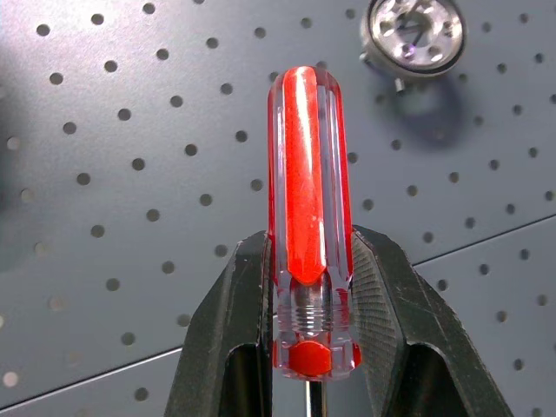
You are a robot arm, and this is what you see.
The estimated depth of point 168,169 from the camera is 0.191 m.
The actual distance between point 168,169 and the screwdriver at 309,216 is close to 0.126 m.
The depth of point 348,277 is 0.090 m.
The distance between the camera and point 527,289 comes out to 0.211 m.
The camera sees the screwdriver at 309,216 at a depth of 0.088 m.
